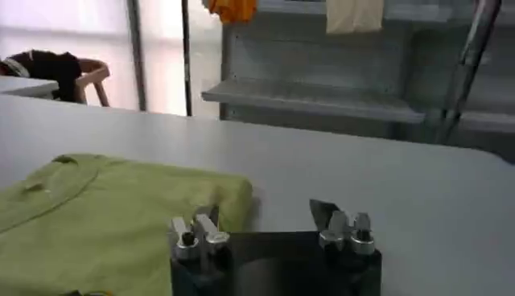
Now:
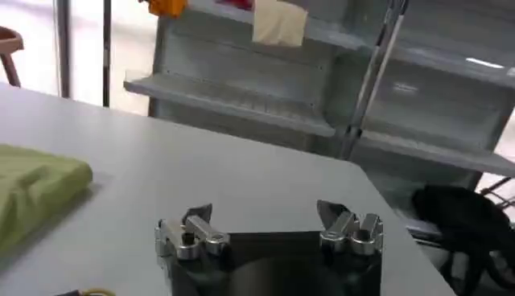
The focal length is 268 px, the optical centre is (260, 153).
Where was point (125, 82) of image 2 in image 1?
[203, 92]
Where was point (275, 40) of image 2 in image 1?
[350, 27]
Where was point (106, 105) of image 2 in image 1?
[189, 115]
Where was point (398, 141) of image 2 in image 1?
[504, 119]
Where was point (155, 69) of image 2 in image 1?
[223, 76]
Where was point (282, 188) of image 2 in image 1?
[426, 187]
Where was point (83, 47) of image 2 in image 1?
[155, 65]
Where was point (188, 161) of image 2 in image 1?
[316, 165]
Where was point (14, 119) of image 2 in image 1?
[148, 140]
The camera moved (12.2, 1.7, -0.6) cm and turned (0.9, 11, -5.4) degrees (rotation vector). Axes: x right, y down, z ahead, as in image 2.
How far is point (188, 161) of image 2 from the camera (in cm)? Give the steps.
In image 1: (316, 165)
Lens distortion: small
Without the rotation = (316, 165) rotated by (-0.9, -11, 5.4) degrees = (262, 172)
Parallax in x = 262 - 188 = 74 px
Pixels from centre = 262 - 260 = 2 px
Depth = (focal length * move right - pixels from centre * move ahead) / parallax = (268 * 12.2 - 2 * (-0.6)) / 74 = (3269.6 - (-1.2)) / 74 = 3270.8 / 74 = 44.2 cm
